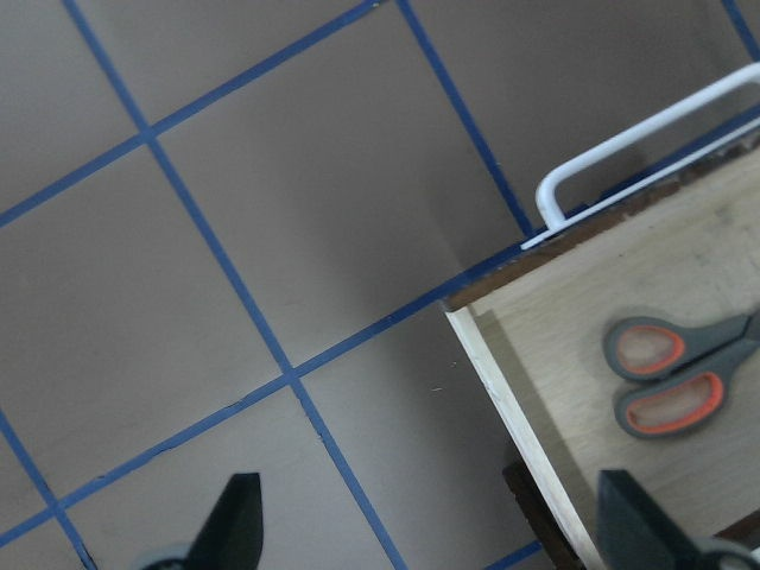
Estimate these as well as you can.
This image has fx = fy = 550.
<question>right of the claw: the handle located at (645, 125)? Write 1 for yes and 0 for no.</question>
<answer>1</answer>
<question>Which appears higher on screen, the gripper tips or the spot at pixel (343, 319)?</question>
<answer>the spot at pixel (343, 319)</answer>
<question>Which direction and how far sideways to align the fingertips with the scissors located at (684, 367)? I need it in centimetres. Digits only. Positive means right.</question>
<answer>18.0</answer>
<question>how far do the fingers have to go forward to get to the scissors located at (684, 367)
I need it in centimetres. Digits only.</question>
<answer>18.9</answer>
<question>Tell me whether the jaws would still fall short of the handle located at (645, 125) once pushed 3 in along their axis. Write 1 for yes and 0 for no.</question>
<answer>1</answer>
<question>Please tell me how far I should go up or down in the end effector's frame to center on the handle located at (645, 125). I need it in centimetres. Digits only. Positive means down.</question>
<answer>-13.5</answer>
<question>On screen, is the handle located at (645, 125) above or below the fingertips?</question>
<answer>above</answer>
